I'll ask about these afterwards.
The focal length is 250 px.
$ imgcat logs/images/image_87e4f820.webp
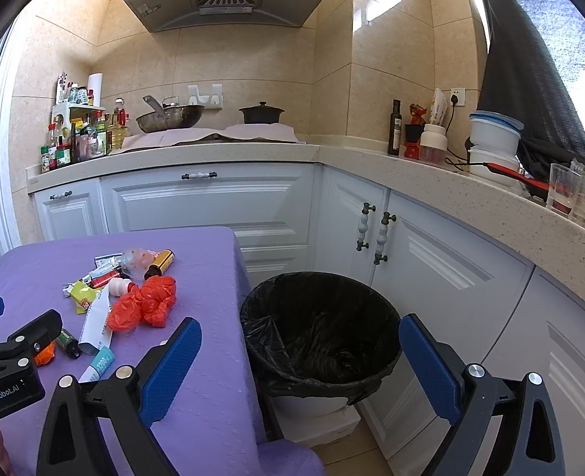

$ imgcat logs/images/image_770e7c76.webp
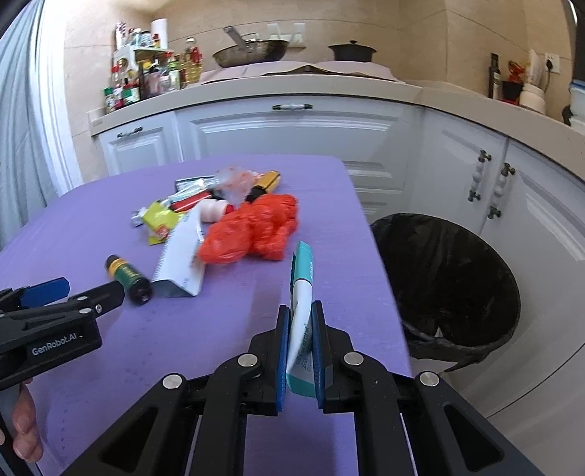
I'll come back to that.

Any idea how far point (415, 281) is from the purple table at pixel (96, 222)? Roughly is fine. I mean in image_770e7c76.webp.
0.56 m
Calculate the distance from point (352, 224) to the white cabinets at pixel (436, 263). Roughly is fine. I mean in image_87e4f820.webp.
0.31 m
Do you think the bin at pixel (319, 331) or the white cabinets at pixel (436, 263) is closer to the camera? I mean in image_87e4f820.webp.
the white cabinets
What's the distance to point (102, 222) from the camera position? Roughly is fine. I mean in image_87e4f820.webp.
0.70 m
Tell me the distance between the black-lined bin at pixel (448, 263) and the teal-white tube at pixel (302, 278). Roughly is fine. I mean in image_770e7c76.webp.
0.38 m
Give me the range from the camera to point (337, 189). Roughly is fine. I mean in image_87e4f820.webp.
0.73 m
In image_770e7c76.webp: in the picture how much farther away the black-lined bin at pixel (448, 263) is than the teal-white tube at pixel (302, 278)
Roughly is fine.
0.26 m
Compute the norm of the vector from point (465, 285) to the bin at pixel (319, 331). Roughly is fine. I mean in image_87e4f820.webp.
0.31 m
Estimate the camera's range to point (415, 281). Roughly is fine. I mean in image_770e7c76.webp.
0.42 m
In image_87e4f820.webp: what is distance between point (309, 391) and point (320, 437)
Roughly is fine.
0.28 m
